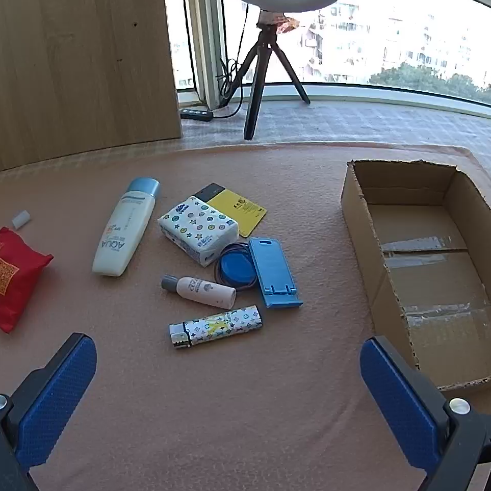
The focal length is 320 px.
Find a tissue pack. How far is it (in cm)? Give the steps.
Pixel: (199, 225)
Edge pixels: (182, 249), (215, 209)
Apparent size = sqrt((215 - 182)^2 + (249 - 209)^2) = 52 px
True size ≈ 5.6 cm
Distance = focal length * true size / apparent size = 320 * 5.6 / 52 = 34.5 cm
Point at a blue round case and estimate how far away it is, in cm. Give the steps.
Pixel: (236, 268)
Edge pixels: (215, 272), (252, 263)
Apparent size = sqrt((252 - 215)^2 + (272 - 263)^2) = 38 px
True size ≈ 3.8 cm
Distance = focal length * true size / apparent size = 320 * 3.8 / 38 = 32.0 cm
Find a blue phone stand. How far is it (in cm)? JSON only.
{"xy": [273, 274], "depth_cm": 29.4}
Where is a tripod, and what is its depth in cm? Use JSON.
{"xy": [264, 47], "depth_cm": 43.8}
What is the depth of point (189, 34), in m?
0.495
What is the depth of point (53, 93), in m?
0.436
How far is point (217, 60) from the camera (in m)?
0.504
